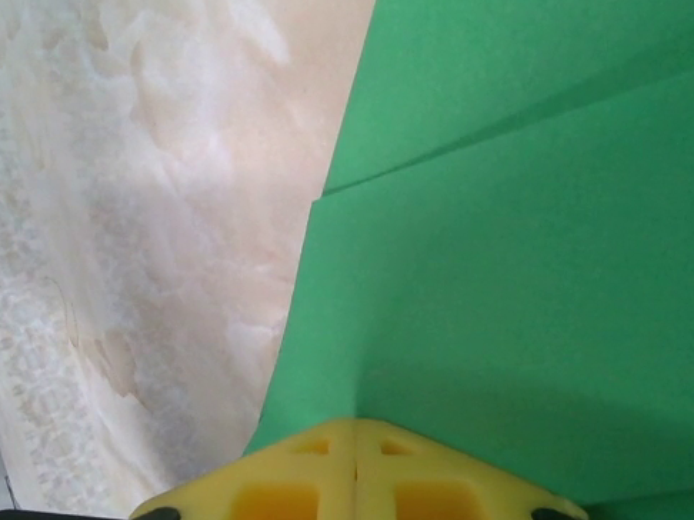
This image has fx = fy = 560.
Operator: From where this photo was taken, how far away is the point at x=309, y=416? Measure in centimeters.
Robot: around 10.3 cm
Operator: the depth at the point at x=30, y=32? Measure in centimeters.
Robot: around 16.8 cm
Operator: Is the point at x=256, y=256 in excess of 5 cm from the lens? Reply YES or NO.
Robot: YES
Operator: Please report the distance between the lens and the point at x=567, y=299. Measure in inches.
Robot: around 2.3 in
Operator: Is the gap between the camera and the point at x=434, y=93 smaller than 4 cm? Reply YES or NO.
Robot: NO
